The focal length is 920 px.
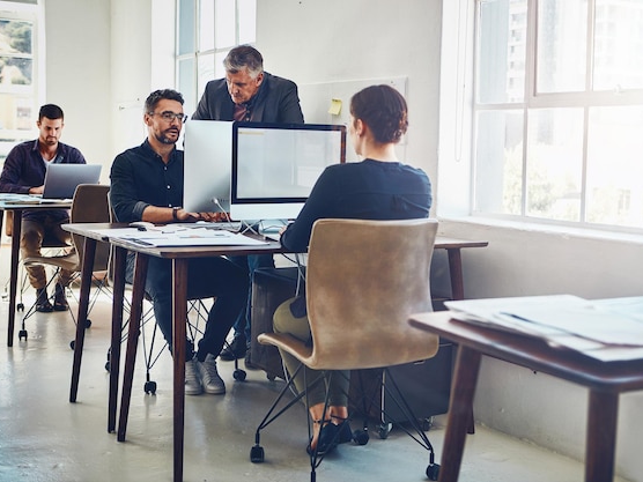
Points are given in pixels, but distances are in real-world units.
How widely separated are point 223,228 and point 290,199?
285 millimetres

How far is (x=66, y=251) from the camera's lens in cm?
670

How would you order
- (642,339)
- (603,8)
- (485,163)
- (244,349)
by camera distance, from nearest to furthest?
(642,339) → (603,8) → (485,163) → (244,349)

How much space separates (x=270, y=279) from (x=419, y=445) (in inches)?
37.9

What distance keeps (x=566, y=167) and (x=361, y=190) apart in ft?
3.20

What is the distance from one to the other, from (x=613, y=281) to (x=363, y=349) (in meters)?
0.90

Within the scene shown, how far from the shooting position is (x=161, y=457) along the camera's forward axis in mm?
3134

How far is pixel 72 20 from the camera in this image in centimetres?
729

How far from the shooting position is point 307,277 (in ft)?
8.58

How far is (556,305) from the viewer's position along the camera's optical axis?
1691 mm

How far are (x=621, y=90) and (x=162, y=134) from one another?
1891mm

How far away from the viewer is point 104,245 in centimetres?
478

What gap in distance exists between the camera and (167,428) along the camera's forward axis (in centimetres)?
345

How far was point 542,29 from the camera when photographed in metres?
3.41

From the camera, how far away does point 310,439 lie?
10.3 ft

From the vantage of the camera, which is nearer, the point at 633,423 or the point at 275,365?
the point at 633,423

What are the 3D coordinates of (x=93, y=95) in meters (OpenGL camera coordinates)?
(-1.82, 1.16, -7.39)

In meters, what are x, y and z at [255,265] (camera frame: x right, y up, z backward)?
(-0.32, -0.12, -4.45)

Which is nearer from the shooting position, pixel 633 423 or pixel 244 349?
pixel 633 423

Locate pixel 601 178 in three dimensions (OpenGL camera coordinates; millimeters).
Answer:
(977, 218, -3201)

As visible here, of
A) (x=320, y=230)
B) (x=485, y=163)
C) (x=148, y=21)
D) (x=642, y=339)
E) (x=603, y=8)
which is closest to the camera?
(x=642, y=339)

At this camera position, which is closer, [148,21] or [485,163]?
[485,163]

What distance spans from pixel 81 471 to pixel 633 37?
2.30 metres
